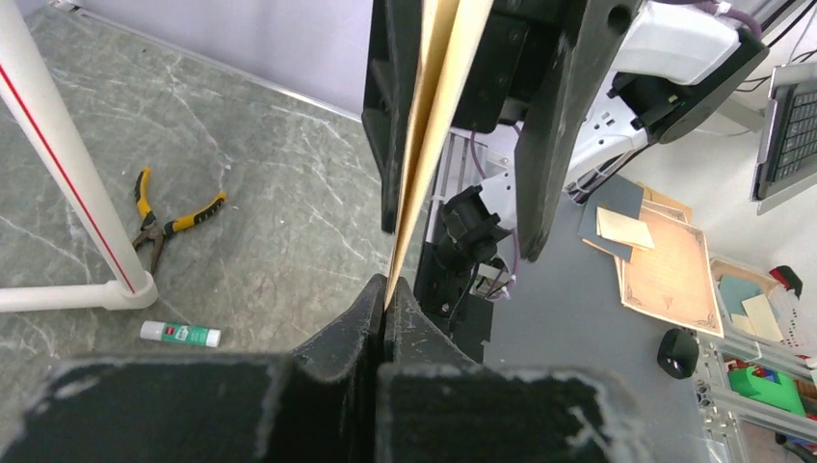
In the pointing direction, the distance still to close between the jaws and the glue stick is 12.3 cm.
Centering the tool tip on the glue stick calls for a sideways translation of 27.5 cm to the left.
